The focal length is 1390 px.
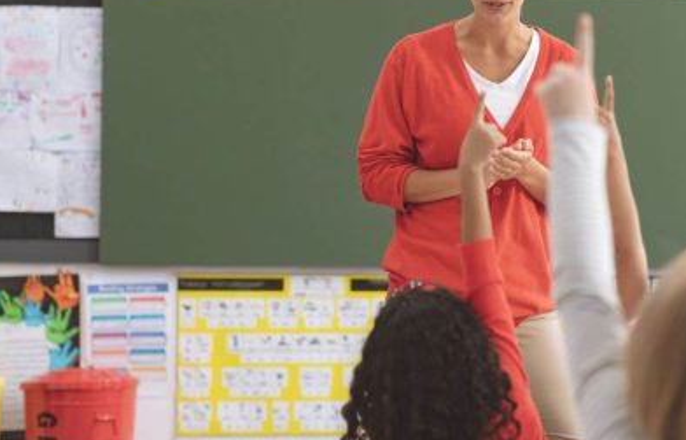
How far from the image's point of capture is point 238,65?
5068 mm

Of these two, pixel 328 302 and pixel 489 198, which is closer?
pixel 489 198

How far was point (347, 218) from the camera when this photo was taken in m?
5.05

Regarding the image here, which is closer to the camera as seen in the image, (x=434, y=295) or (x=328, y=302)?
(x=434, y=295)

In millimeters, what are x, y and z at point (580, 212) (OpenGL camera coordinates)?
(246, 7, -1434)

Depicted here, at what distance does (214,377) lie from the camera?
5177mm

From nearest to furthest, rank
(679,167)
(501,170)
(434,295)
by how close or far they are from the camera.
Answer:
(434,295)
(501,170)
(679,167)

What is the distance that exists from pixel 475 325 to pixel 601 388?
643mm

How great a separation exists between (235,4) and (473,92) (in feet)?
7.89

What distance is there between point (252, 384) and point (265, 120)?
38.1 inches

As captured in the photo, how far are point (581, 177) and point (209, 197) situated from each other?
3723 millimetres

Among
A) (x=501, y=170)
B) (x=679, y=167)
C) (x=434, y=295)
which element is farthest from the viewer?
(x=679, y=167)

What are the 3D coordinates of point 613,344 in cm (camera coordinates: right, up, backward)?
(28, -13, -141)

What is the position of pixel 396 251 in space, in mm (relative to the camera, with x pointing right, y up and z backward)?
(108, -64, -2835)

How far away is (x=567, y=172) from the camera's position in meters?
1.44

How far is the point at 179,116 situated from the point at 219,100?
6.0 inches

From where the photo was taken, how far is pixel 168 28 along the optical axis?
16.6 feet

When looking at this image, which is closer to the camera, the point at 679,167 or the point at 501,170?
the point at 501,170

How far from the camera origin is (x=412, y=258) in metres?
2.79

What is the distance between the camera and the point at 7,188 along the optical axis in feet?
16.9

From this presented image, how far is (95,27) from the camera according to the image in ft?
16.8

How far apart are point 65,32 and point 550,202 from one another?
3.90 meters

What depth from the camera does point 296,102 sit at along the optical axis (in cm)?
506
